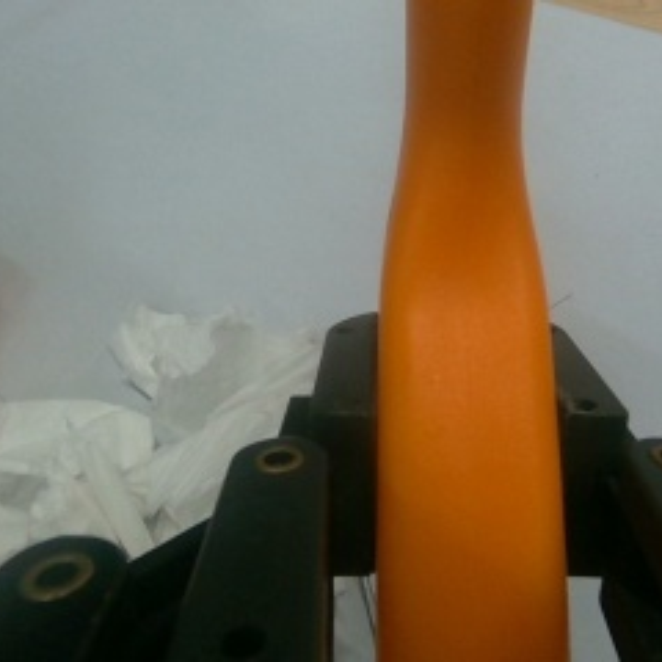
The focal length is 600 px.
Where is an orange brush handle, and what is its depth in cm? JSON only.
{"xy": [473, 591], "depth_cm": 6.7}
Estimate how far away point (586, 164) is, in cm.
24.1
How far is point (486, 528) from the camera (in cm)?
7.0
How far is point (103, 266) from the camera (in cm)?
23.7
